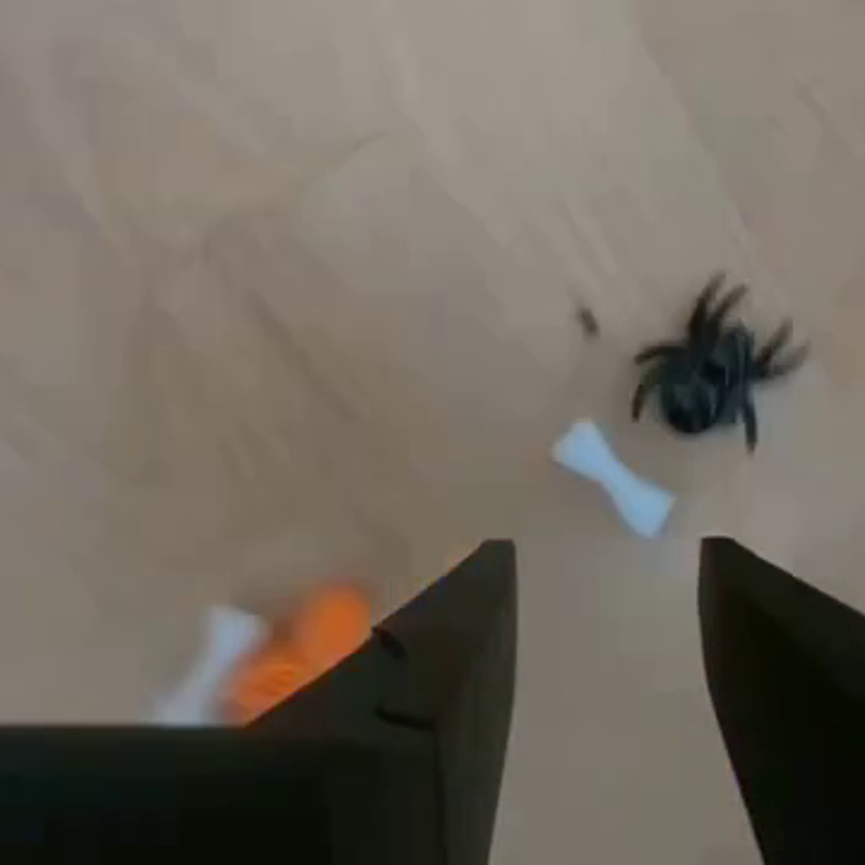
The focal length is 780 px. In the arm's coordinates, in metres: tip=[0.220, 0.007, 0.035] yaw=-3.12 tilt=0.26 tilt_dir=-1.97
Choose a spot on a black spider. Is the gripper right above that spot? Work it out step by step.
Black spider: pixel (707, 371)
Going straight down, the gripper lands at: (556, 501)
Error right in the picture ~ 0.030 m
Error up in the picture ~ 0.025 m
Picture right, in the arm's axes = (cos(yaw), sin(yaw)) = (cos(-3.12), sin(-3.12)) = (-1.000, -0.022)
Picture up, in the arm's axes = (-sin(yaw), cos(yaw)) = (0.022, -1.000)
Move = error right * picture right + error up * picture up = 0.030 * (-1.000, -0.022) + 0.025 * (0.022, -1.000) = (-0.029, -0.026) m
Target = tip + move = (0.220, 0.007) + (-0.029, -0.026) = (0.191, -0.019) m
Distance to move = sqrt((-0.029)**2 + (-0.026)**2) = 0.039 m
Lined up (within 0.02 m)? 0.039 >= 0.02, so no
